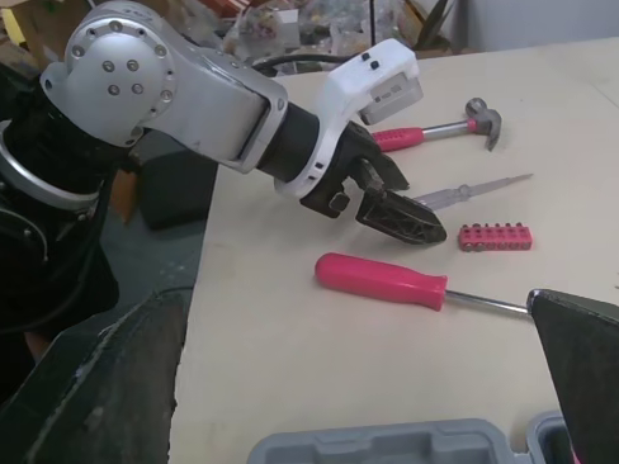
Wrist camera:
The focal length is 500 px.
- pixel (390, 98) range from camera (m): 0.33
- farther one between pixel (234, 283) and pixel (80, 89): pixel (234, 283)
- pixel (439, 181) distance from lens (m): 0.42
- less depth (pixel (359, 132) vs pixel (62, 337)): pixel (62, 337)
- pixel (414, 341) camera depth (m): 0.30
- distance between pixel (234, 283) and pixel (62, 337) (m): 0.28
